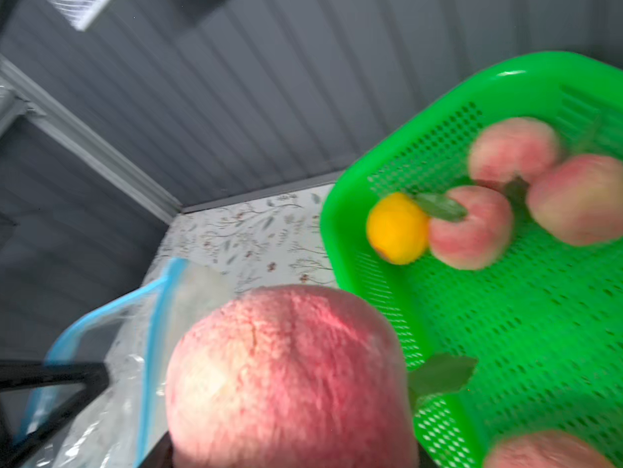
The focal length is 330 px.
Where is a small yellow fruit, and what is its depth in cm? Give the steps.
Location: (398, 222)
Opposite edges: (374, 205), (422, 254)
Apparent size = √((422 - 374)² + (254 - 205)²) = 69 px
Actual size ≈ 6.8 cm
Depth = focal length × actual size / apparent size = 330 × 6.8 / 69 = 32.5 cm
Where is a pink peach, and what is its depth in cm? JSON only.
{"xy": [468, 243], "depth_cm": 29.8}
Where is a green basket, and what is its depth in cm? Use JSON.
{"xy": [577, 324], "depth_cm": 27.2}
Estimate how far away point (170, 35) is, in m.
0.459
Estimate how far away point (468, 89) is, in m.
0.337
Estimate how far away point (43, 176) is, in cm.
68.2
